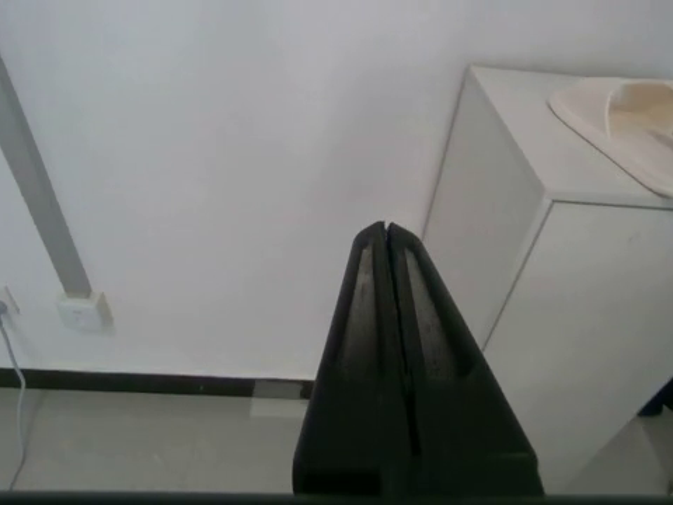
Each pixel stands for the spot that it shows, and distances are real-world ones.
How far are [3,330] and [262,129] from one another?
66.1cm

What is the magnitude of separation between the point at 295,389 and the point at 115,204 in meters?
0.549

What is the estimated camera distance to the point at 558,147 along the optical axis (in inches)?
16.08

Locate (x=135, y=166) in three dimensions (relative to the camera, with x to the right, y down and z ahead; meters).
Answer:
(-0.286, -0.123, 0.665)

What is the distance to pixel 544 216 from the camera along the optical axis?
14.19 inches

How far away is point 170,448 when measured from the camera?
954 mm

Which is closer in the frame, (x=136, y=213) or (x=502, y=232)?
(x=502, y=232)

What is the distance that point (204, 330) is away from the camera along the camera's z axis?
900mm

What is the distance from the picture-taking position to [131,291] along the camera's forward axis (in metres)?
0.828

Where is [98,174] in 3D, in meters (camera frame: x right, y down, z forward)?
(-0.342, -0.112, 0.674)

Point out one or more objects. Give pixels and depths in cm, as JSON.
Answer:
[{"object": "cabinet", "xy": [604, 303], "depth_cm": 43.3}]

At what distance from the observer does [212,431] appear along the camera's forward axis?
0.983 m

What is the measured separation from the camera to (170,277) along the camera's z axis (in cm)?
80.7

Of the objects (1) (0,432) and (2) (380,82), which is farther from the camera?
(1) (0,432)

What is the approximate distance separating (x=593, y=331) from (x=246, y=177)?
487mm

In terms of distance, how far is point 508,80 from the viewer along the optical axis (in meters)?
0.534

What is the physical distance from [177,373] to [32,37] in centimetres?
67.3

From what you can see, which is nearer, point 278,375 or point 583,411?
point 583,411
